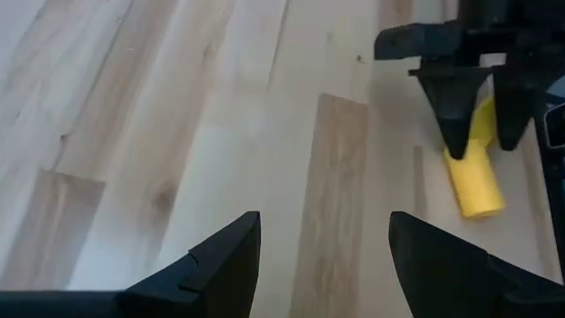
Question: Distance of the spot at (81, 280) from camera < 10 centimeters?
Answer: No

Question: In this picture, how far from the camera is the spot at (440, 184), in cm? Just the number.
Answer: 27.4

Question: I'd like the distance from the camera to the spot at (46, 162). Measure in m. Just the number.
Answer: 0.209

